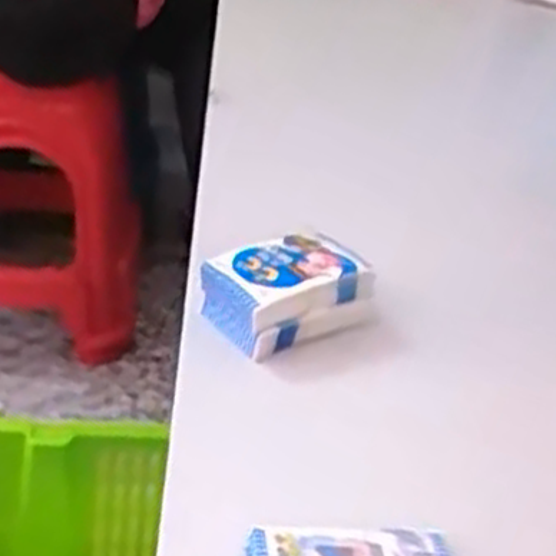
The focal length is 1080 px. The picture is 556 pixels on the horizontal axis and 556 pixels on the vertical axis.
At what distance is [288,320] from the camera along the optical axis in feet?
2.42

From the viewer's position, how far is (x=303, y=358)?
753 mm

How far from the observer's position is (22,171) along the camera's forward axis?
205.8cm

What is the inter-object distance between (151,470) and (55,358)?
847mm

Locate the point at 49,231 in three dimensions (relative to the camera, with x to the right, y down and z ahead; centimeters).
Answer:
(-43.0, -8.8, 200.7)

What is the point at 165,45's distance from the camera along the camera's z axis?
1691 millimetres

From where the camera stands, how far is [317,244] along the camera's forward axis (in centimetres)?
77.3

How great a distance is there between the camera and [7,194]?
2106 mm

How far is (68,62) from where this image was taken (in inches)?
58.37

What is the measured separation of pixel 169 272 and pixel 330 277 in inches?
45.49

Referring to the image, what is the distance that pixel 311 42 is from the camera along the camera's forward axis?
153.8 cm

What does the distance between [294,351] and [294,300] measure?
0.127ft

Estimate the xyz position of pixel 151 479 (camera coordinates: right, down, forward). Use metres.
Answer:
(-0.115, 0.182, 0.974)

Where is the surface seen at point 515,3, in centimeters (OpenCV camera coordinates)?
(30.2, -35.1, 140.2)

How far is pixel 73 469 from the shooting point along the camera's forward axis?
3.183 feet
